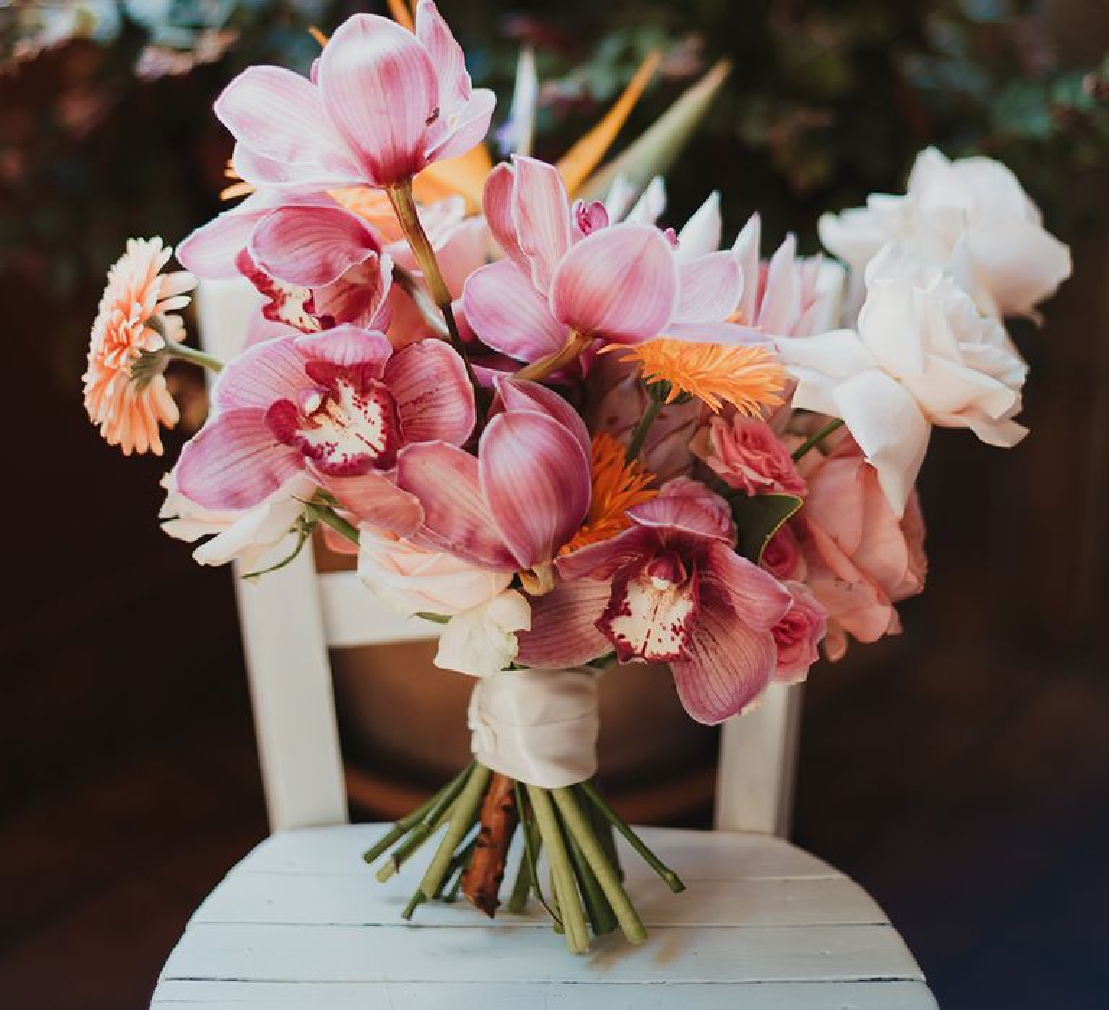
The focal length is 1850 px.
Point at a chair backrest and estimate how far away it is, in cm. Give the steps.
Location: (357, 619)
Edges: (236, 589), (786, 831)
Size in the image = sqrt((786 - 236)^2 + (831 - 589)^2) = 601 px
Actual size: about 30.9 cm
Depth = focal length * actual size / size in the image = 1850 * 30.9 / 601 = 95.1 cm
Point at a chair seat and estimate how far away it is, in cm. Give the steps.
Location: (522, 963)
Edges: (181, 940), (903, 945)
Size in the image = sqrt((903 - 181)^2 + (945 - 940)^2) = 722 px
Actual size: about 33.4 cm
Depth = focal length * actual size / size in the image = 1850 * 33.4 / 722 = 85.6 cm
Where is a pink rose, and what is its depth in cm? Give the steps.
Location: (857, 547)
Edges: (842, 440), (874, 639)
Size in the image = sqrt((874 - 842)^2 + (639 - 440)^2) = 202 px
Actual size: about 8.4 cm
Depth = focal length * actual size / size in the image = 1850 * 8.4 / 202 = 76.9 cm
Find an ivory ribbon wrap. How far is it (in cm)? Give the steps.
Location: (536, 725)
Edges: (468, 713), (595, 735)
Size in the image = sqrt((595 - 468)^2 + (735 - 713)^2) = 129 px
Actual size: about 5.8 cm
Depth = focal length * actual size / size in the image = 1850 * 5.8 / 129 = 83.2 cm
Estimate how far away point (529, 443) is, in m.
0.678
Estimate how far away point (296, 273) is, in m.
0.692
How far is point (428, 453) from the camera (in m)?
0.683
